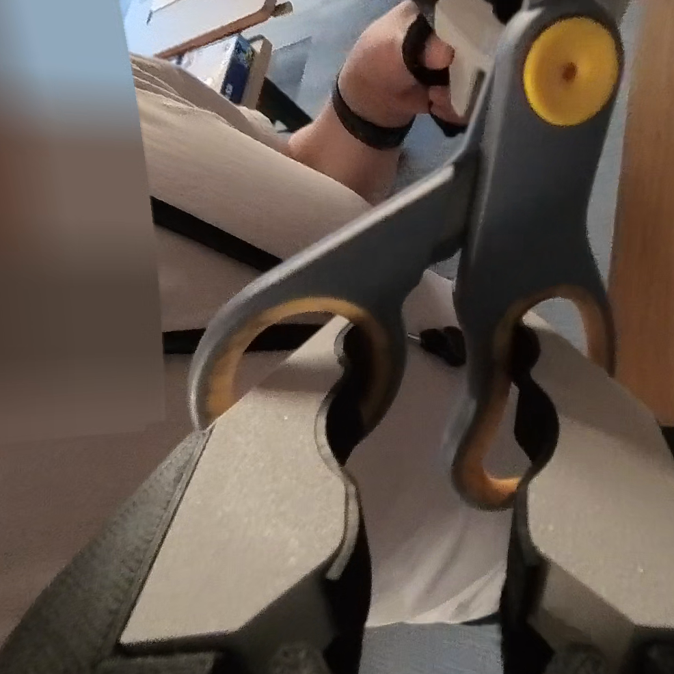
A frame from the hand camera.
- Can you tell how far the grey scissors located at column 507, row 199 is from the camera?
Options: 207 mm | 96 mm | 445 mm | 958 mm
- 96 mm
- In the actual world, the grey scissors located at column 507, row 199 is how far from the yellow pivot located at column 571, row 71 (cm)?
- 2.3 cm.
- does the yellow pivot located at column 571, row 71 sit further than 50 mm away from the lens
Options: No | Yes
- Yes
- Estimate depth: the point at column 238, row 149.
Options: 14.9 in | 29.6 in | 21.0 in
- 14.9 in
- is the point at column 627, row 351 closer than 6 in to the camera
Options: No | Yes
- No
